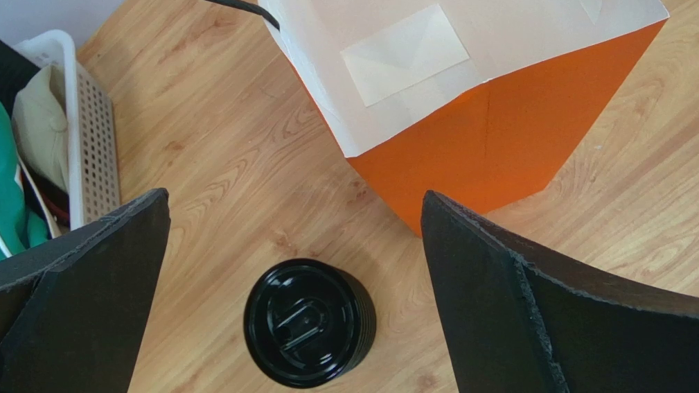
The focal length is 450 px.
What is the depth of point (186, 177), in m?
0.507
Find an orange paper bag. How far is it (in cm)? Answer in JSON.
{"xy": [470, 14], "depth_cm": 42.7}
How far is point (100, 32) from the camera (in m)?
0.624
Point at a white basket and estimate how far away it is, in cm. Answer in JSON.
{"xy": [94, 193], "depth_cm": 46.3}
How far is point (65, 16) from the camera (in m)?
0.590
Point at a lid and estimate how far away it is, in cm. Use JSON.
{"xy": [304, 310], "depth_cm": 34.1}
